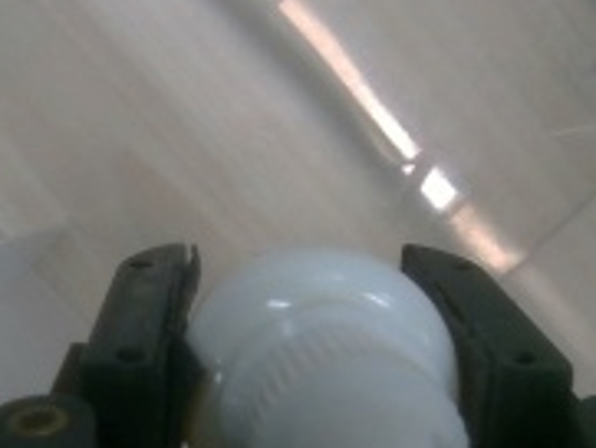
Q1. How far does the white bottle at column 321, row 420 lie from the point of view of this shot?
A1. 0.069 meters

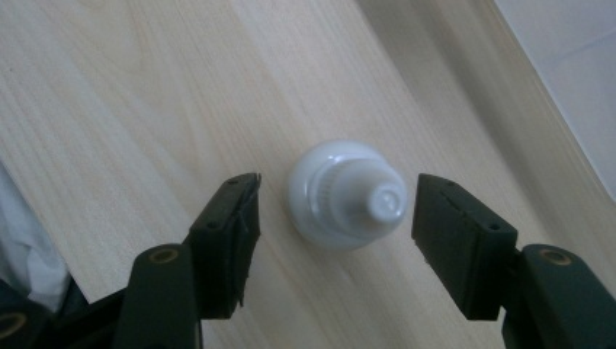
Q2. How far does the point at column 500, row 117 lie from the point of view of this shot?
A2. 0.142 meters

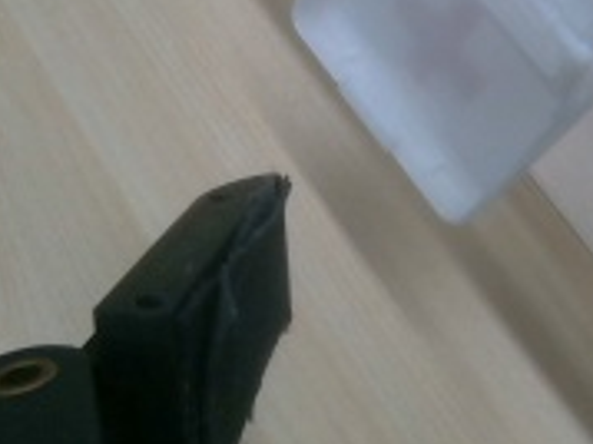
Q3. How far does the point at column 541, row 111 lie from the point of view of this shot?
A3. 0.137 meters

